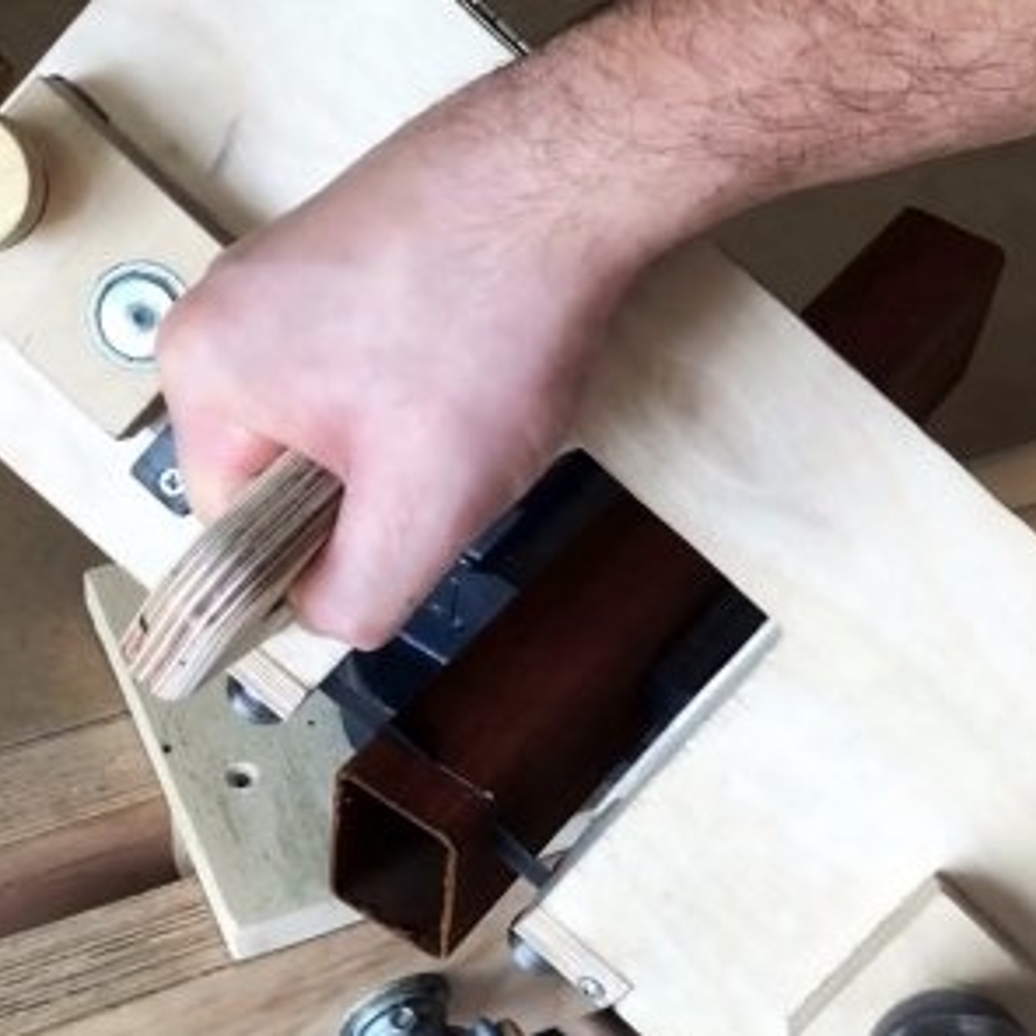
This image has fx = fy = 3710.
What depth would a depth sensor at the camera report for the wooden knob located at (232, 579)? No need to be exact. The wooden knob located at (232, 579) sits 81 centimeters from the camera.
distance from camera to the surface at (264, 271)? No need to be exact. Relative to the camera, the surface at (264, 271) sits at a depth of 82 centimeters.
What distance separates the surface at (677, 169) from the camera? No need to be exact. The image puts the surface at (677, 169) at a depth of 82 centimeters.
